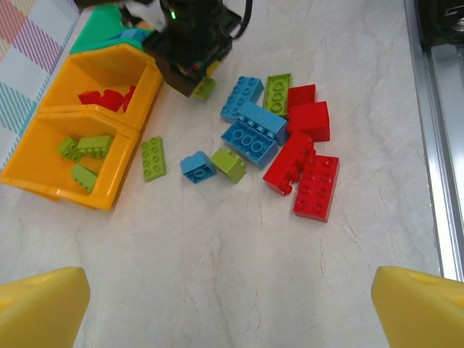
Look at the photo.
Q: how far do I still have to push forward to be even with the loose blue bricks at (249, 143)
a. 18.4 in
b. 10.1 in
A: b
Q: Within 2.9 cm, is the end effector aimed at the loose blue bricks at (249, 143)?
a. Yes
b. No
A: b
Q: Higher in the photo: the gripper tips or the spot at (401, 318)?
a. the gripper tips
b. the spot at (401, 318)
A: a
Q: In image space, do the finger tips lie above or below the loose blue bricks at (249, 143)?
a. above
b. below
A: b
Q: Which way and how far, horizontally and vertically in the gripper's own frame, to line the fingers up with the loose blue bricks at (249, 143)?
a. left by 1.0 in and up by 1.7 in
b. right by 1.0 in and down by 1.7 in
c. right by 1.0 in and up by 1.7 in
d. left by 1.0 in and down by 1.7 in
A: b
